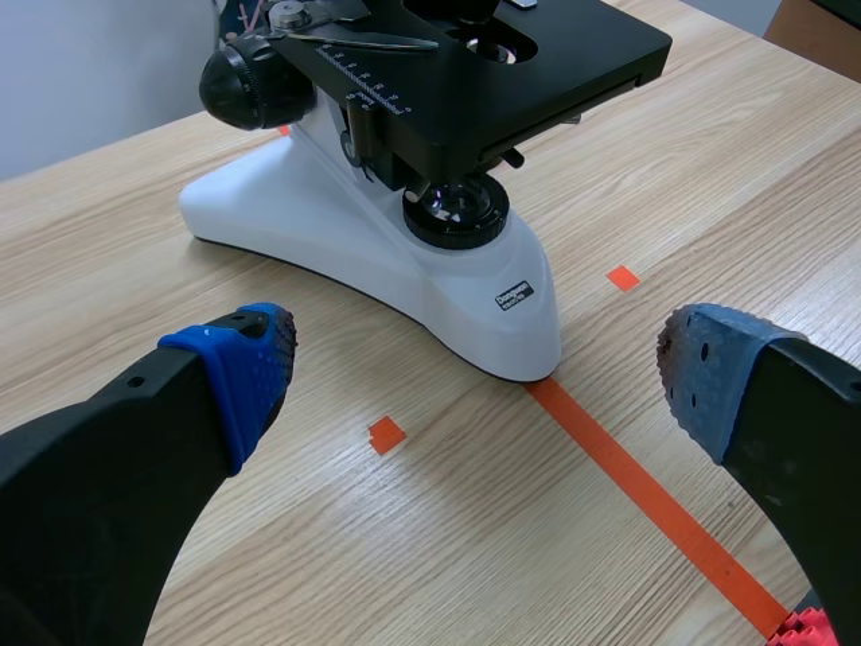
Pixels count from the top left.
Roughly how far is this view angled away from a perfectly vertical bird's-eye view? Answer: ~36°
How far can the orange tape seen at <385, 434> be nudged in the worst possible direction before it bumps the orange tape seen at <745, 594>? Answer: ~3.4in
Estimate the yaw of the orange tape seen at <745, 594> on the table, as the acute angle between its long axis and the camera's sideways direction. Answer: ~53°
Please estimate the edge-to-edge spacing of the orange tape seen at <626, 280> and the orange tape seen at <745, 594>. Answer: ~4.1in
